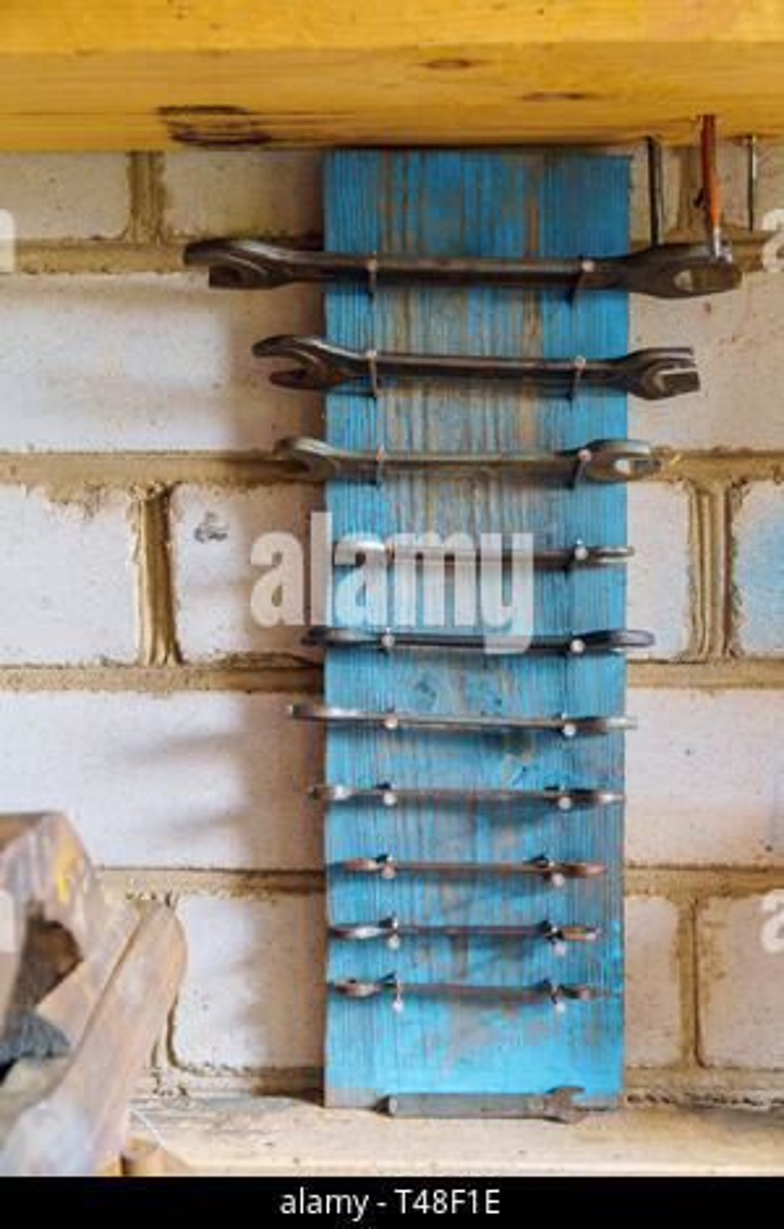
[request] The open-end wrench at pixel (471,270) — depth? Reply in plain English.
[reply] From the viewpoint of this photo, the open-end wrench at pixel (471,270) is 79 cm away.
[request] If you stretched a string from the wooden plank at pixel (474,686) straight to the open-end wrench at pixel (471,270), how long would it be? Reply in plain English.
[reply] In the real scene, the wooden plank at pixel (474,686) and the open-end wrench at pixel (471,270) are separated by 20 cm, point to point.
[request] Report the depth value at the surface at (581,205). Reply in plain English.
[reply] The surface at (581,205) sits 81 cm from the camera.
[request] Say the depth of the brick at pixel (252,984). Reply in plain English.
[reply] From where the picture was taken, the brick at pixel (252,984) is about 85 cm away.
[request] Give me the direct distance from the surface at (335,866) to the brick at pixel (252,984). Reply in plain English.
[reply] The segment joining the surface at (335,866) and the brick at pixel (252,984) has a length of 8 cm.
